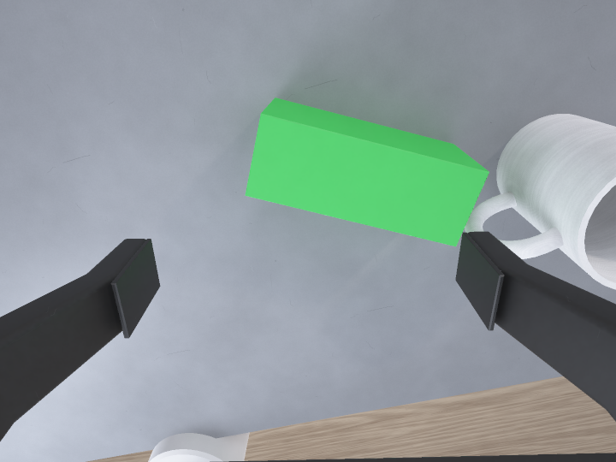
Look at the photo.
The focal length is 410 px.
ok so the block at (x=364, y=172) and the point at (x=240, y=168), which one is further away from the camera in this shot
point at (x=240, y=168)
ok so the point at (x=191, y=236) and the mug at (x=560, y=192), which one is further away from the camera in this shot
point at (x=191, y=236)
ok so the point at (x=437, y=95) and the point at (x=408, y=436), which one is further away from the camera in this shot
point at (x=408, y=436)
ok so the point at (x=486, y=424) and the point at (x=109, y=145), which one is further away from the camera in this shot
point at (x=486, y=424)
